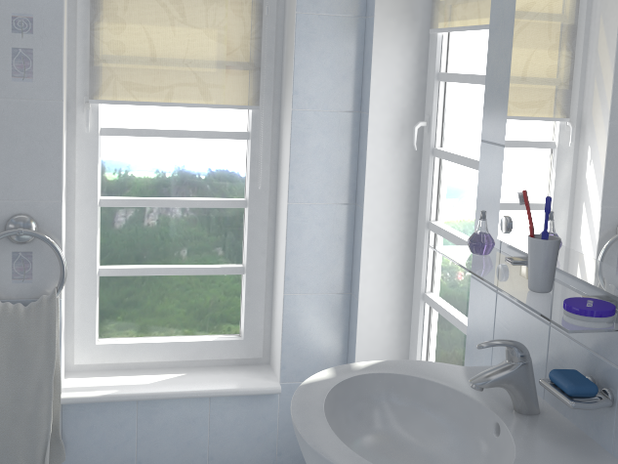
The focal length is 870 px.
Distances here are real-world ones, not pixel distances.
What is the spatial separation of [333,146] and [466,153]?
57 cm

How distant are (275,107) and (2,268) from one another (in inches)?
43.3

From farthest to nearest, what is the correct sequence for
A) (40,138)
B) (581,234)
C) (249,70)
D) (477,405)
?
(249,70)
(40,138)
(477,405)
(581,234)

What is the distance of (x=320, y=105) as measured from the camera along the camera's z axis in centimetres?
303

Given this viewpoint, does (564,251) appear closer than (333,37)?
Yes

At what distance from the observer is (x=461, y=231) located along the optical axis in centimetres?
271

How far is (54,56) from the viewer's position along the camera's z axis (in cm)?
282

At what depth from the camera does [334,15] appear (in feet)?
9.79

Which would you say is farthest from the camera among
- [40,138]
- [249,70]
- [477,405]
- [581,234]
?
[249,70]

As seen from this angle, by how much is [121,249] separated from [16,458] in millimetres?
780

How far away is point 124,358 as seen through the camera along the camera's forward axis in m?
3.26

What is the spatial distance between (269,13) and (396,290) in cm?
111

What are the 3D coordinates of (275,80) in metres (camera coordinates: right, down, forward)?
(-0.12, -0.56, 3.19)

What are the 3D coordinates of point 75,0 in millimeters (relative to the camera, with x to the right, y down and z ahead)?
(-805, -800, 2991)

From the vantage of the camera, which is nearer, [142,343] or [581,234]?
[581,234]

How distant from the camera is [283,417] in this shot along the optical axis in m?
3.23

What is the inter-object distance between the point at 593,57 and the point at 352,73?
1.55m

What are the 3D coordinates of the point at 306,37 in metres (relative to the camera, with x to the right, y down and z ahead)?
(-0.01, -0.67, 2.98)

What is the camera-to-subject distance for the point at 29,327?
2.90 metres

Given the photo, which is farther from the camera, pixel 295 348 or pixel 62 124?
pixel 295 348

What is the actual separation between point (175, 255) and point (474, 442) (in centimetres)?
174

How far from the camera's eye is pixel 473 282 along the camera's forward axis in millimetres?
2097

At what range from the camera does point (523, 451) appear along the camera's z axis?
5.00 feet
